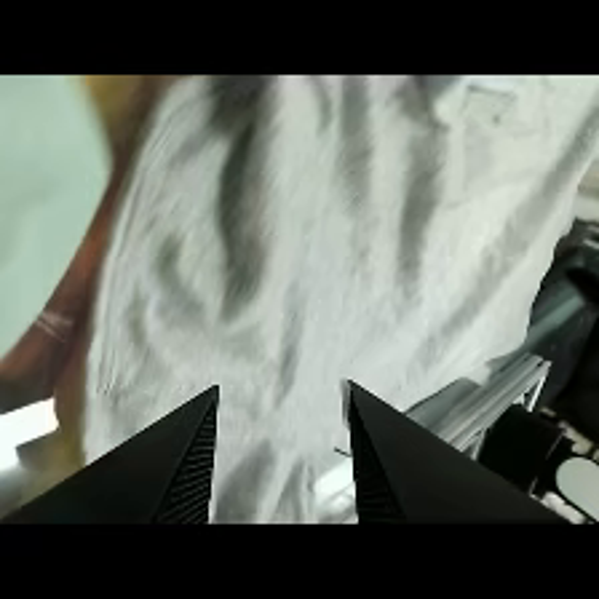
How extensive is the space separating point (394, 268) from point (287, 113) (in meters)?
0.172

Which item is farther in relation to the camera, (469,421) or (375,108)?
(469,421)

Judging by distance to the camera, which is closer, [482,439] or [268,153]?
[268,153]

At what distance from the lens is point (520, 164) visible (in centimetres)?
53.0

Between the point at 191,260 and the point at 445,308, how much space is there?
1.000ft

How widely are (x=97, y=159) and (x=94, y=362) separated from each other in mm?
85

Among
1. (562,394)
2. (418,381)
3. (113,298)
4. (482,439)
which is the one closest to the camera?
(113,298)

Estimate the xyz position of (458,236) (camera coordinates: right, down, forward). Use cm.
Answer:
(13.8, -5.7, 49.7)

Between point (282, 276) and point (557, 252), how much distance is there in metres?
0.568

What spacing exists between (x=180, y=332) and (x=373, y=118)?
157 millimetres

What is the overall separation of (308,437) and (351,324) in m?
0.085

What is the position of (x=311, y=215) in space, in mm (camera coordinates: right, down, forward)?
(17, -50, 339)

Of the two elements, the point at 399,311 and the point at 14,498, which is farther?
the point at 399,311

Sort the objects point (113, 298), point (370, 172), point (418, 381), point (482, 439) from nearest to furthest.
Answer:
1. point (113, 298)
2. point (370, 172)
3. point (418, 381)
4. point (482, 439)

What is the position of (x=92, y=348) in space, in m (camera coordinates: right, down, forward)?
(-0.076, 0.016, 0.262)

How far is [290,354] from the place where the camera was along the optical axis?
37.9 centimetres

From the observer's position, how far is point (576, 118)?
58.6 centimetres

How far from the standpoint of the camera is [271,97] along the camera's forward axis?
282 millimetres

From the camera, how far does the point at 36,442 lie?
0.850 feet

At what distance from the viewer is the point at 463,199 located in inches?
18.77

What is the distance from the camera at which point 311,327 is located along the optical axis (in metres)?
0.385

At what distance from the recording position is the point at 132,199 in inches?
9.69

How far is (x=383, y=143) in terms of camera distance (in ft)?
1.194
